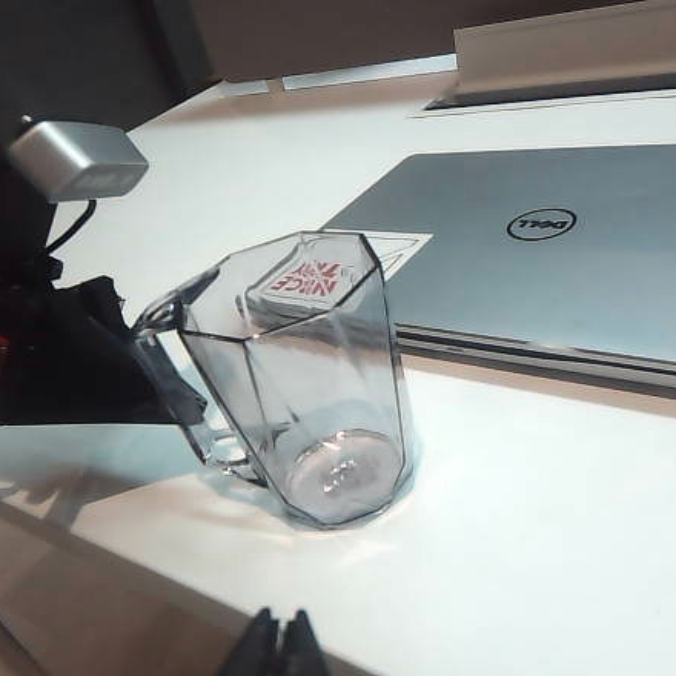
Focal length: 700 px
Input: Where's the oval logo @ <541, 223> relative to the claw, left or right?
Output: Right.
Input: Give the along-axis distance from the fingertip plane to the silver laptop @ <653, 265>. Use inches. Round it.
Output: About 10in.
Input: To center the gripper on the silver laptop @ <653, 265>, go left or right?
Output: Right.
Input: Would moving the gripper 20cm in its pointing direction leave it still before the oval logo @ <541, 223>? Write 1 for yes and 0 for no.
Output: 1
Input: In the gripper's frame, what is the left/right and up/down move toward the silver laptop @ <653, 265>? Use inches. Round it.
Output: 6in to the right; 2in down.
